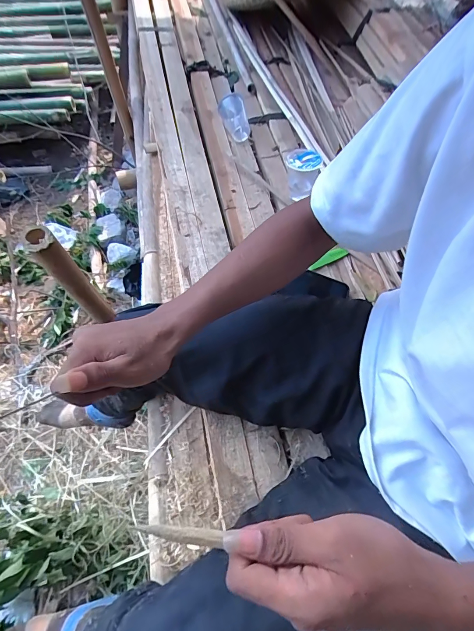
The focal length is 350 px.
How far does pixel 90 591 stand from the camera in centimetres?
95.3

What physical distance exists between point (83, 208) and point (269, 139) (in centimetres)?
126.5

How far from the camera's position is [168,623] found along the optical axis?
0.331 meters

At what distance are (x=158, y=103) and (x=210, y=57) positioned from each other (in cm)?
29.6

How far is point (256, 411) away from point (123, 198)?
1.697 m

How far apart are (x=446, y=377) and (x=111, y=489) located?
1.022 meters

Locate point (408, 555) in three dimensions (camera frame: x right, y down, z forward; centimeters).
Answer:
(9.6, 13.5, 19.5)

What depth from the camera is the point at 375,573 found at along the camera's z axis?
18.8 cm

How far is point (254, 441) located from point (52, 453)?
90.6 cm

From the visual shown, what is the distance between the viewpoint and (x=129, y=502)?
38.94 inches

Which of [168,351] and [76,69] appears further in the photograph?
[76,69]

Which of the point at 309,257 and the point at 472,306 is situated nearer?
the point at 472,306

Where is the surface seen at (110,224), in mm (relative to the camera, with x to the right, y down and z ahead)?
(-607, -435, 1655)

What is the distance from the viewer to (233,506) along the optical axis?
43.9cm

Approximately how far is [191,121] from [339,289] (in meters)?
0.542

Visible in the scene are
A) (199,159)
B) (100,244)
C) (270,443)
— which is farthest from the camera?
(100,244)

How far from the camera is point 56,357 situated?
131.5 centimetres

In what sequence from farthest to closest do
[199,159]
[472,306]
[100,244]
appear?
[100,244], [199,159], [472,306]

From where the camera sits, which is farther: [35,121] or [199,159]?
[35,121]

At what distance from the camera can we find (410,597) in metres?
0.187

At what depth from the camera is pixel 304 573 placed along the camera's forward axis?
198mm

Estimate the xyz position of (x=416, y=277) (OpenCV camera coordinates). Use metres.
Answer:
(0.153, -0.032, 0.295)

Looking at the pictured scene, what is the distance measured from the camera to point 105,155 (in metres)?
2.029
